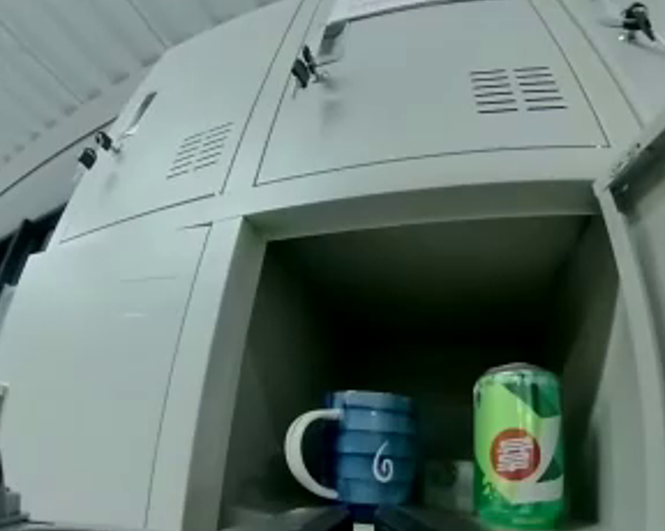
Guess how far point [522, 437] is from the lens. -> ~18.2 cm
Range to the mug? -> ~21.0 cm
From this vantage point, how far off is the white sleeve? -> There isn't a white sleeve in this view.
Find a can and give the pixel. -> [520, 451]
